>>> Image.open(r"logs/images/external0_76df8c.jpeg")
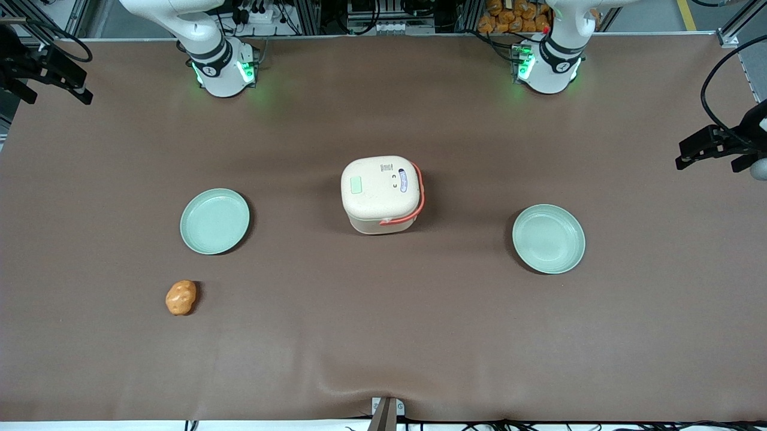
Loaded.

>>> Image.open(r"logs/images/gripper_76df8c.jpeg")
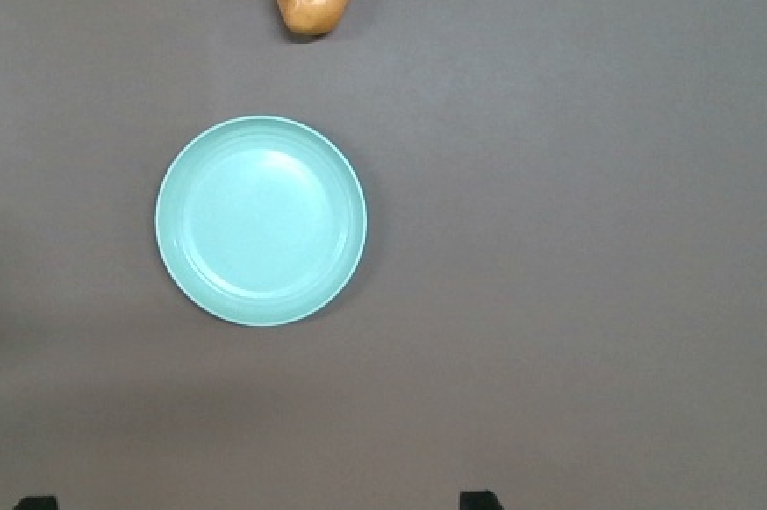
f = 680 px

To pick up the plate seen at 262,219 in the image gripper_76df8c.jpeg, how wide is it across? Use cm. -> 20.0
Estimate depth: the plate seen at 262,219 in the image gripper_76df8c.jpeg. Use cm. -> 65.2
